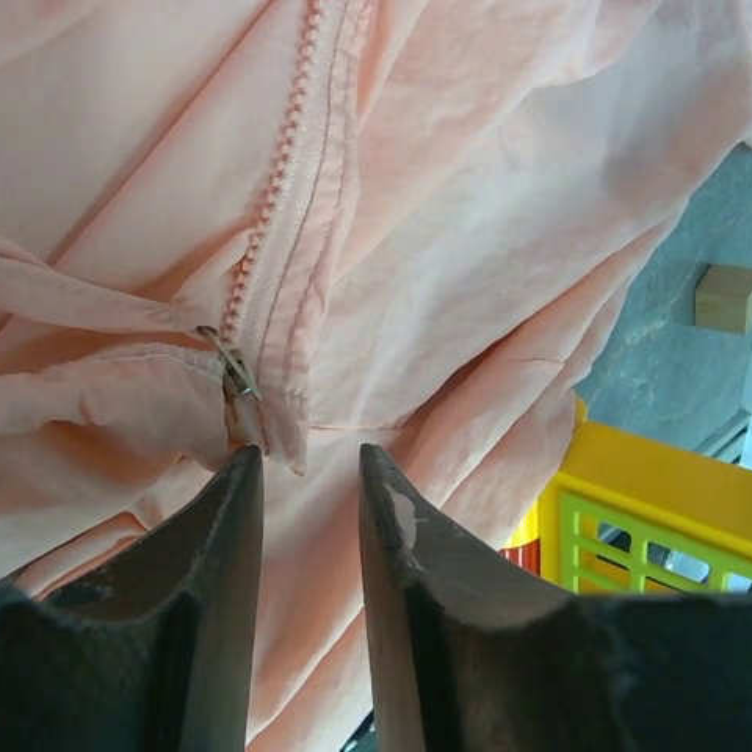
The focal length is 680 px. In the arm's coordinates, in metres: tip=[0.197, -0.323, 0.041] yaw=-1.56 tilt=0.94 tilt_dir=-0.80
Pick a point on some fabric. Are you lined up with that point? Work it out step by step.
Fabric: pixel (368, 184)
Spot straight below the gripper: (275, 449)
Offset right in the picture ≈ 0.040 m
Offset up in the picture ≈ 0.058 m
Picture right, in the arm's axes = (cos(yaw), sin(yaw)) = (cos(-1.56), sin(-1.56)) = (0.011, -1.000)
Picture up, in the arm's axes = (-sin(yaw), cos(yaw)) = (1.000, 0.011)
Move = offset right · picture right + offset up · picture up = 0.040 · (0.011, -1.000) + 0.058 · (1.000, 0.011) = (0.058, -0.039) m
New position = tip + move = (0.197, -0.323) + (0.058, -0.039) = (0.255, -0.362) m
Length of the move = √(0.058² + (-0.039)²) = 0.070 m
Lined up (within 0.02 m)? 0.070 ≥ 0.02, so no
